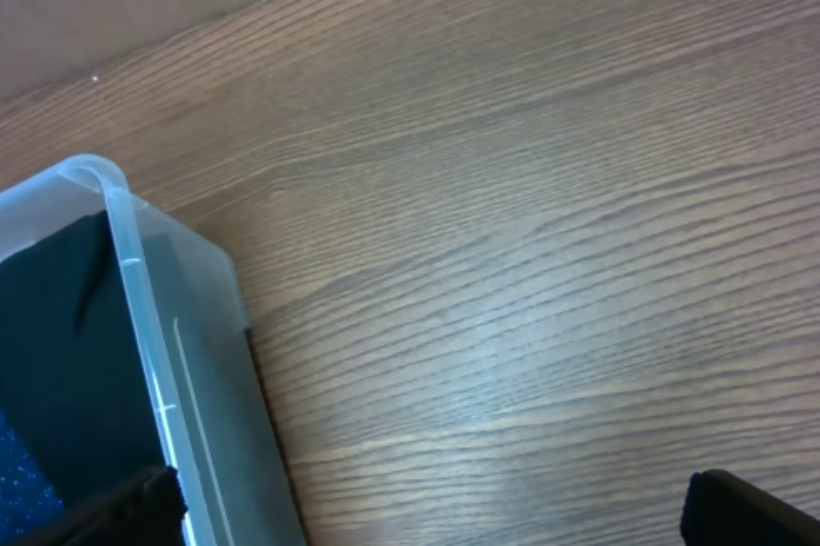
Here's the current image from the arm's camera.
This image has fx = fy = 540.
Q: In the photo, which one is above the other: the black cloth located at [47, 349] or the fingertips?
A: the black cloth located at [47, 349]
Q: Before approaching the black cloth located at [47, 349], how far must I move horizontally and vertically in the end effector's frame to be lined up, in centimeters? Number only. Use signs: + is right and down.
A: -24.0, 9.6
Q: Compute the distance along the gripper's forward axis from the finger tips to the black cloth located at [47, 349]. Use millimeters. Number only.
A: 215
